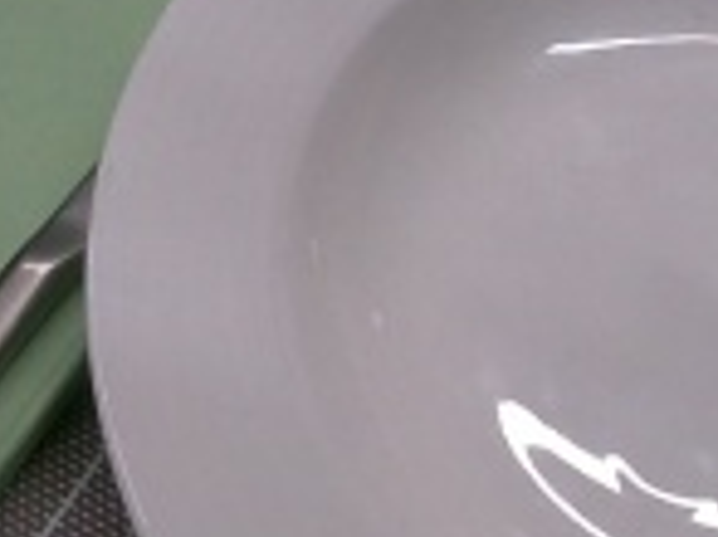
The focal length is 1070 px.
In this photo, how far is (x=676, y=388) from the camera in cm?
17.8

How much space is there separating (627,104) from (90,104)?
0.341 feet

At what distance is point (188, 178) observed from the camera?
0.170m

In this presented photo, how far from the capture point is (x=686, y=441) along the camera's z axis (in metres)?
0.173

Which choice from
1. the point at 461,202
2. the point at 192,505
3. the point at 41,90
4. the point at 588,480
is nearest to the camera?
the point at 192,505

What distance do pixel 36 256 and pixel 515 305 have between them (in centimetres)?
8.6

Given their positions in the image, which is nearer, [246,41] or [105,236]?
[105,236]

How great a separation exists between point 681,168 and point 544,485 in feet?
0.215

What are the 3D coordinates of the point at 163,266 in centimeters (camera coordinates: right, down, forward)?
(-3.0, 0.0, 16.2)

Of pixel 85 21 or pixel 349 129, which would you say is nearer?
pixel 349 129

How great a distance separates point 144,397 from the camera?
15.1cm

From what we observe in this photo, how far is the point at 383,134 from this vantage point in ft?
0.626

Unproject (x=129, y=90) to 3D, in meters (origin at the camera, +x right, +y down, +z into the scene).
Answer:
(-0.038, -0.029, 0.175)

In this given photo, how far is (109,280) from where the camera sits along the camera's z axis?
0.159m

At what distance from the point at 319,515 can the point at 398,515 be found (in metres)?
0.016

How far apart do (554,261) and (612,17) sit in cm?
5.2

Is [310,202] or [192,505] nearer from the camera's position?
[192,505]

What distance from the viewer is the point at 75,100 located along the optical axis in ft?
0.705

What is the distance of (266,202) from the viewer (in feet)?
0.564

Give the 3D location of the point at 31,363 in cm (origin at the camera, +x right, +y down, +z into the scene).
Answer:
(-5.9, 1.7, 18.6)

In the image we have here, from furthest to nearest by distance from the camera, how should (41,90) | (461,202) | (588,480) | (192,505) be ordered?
(41,90) → (461,202) → (588,480) → (192,505)

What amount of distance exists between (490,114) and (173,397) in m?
0.085

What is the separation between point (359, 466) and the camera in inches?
6.26
